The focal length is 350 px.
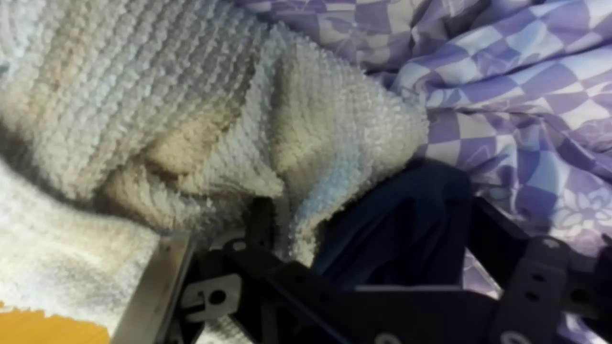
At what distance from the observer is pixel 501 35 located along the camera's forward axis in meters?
0.136

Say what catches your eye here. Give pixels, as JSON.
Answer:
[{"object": "grey knit", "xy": [167, 71]}]

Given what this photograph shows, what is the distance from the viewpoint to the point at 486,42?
13.7 centimetres
